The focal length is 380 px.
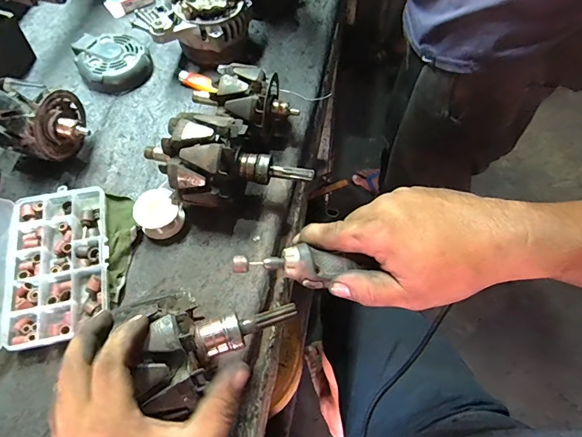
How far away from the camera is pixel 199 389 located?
300 mm

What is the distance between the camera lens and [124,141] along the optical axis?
0.517m

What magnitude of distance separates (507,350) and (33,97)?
1.309 m

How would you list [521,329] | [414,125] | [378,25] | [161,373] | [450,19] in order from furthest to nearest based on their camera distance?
[521,329]
[378,25]
[414,125]
[450,19]
[161,373]

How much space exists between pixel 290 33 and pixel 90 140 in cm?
35.9

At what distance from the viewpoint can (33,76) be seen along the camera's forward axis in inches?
22.54

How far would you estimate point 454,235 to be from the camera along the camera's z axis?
27.8 cm

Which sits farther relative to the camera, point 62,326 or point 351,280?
point 62,326

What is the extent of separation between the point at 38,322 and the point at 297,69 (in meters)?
0.479

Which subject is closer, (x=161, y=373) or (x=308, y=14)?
(x=161, y=373)

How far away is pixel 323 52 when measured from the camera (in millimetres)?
619

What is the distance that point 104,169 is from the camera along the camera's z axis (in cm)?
49.4

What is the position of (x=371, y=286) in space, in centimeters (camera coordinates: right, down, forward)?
(6.0, 5.1, 29.1)

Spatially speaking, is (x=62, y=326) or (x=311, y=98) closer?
(x=62, y=326)

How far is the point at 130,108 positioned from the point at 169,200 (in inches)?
7.62

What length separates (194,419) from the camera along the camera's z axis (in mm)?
262

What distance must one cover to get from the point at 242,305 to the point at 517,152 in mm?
1630

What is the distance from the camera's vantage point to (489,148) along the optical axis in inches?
28.60

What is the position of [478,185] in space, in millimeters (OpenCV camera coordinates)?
(761, -136, 1585)

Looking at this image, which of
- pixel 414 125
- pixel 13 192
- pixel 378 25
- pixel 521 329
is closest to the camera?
pixel 13 192

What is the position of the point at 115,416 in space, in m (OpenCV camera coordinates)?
(-0.114, 0.128, 0.243)

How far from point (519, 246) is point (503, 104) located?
45.8 cm

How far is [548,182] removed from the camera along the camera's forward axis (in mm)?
1481
